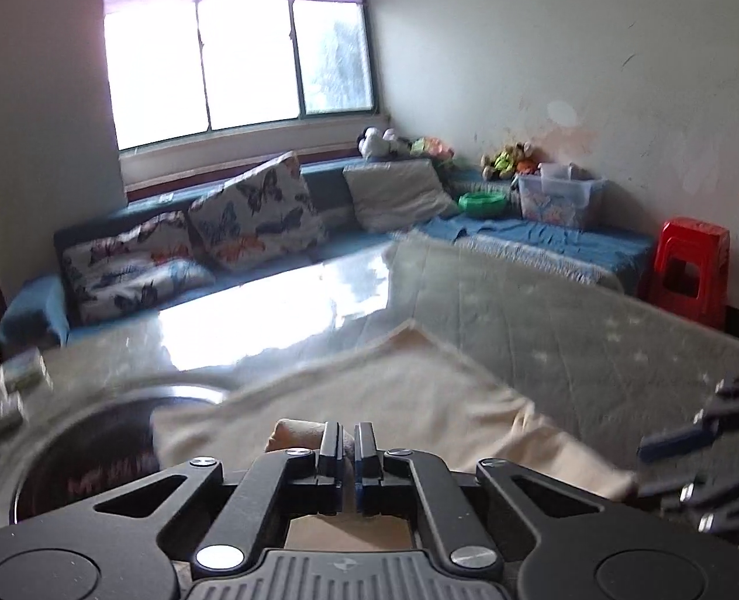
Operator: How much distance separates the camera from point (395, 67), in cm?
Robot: about 301.8 cm
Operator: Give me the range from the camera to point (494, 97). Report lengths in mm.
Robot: about 2412 mm
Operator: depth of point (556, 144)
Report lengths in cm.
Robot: about 216.5 cm
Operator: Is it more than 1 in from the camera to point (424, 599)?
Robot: yep
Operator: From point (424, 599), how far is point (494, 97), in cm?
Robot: about 280.2 cm
